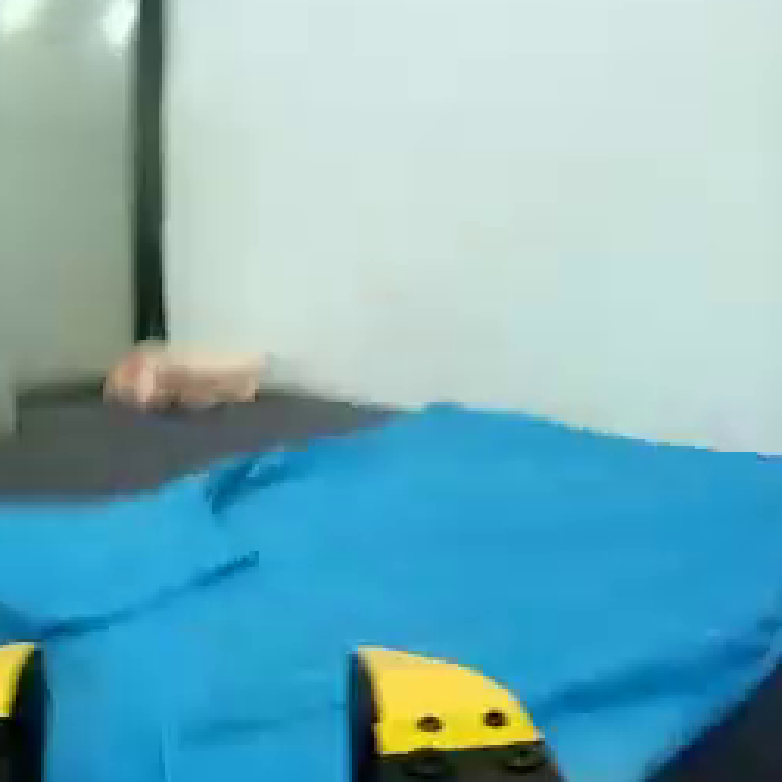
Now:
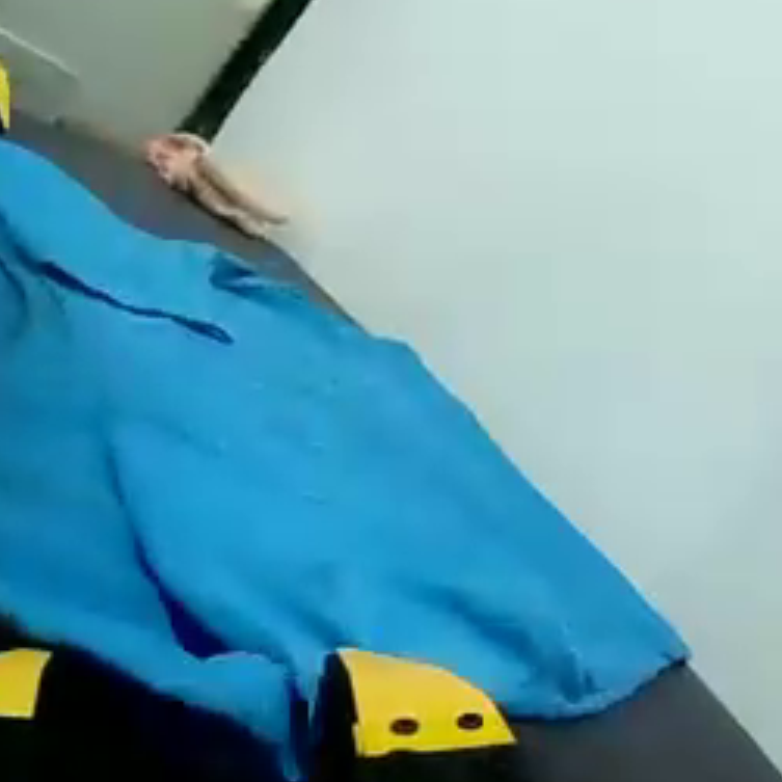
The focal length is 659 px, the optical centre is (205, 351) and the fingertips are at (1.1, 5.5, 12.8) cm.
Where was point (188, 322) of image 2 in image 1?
[206, 576]
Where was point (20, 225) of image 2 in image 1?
[12, 601]
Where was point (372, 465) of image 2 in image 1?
[448, 560]
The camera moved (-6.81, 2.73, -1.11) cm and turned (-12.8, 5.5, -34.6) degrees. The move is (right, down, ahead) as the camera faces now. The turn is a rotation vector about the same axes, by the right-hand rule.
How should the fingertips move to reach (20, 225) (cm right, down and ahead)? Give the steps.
Same point in image 1: (12, 601)
Lens distortion: too large to triangulate
Estimated depth ≈ 31.7 cm
Right of the camera ≈ -9.3 cm
Down from the camera ≈ -6.3 cm
Offset = (right, down, depth) - fingertips = (-9.3, -6.3, 31.7) - (1.1, 5.5, 12.8) = (-10.4, -11.8, 18.9) cm
Between the fingers? no
